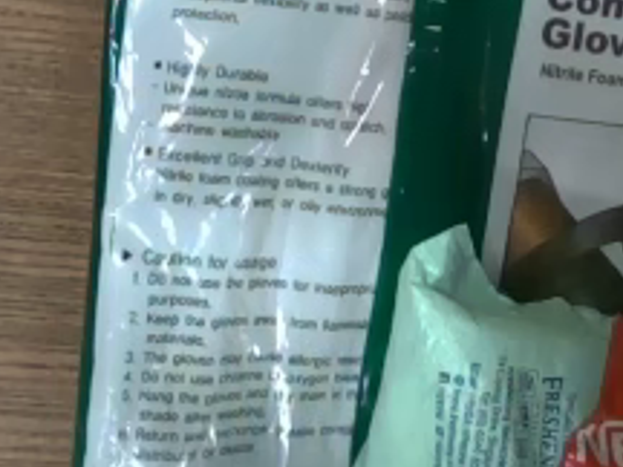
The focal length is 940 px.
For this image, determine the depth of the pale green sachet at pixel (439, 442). 14.5 cm.
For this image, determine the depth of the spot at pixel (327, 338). 17.4 cm.
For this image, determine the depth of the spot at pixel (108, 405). 16.9 cm.
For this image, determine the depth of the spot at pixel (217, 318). 17.0 cm.
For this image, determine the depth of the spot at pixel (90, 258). 17.9 cm.
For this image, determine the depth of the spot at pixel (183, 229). 16.6 cm.
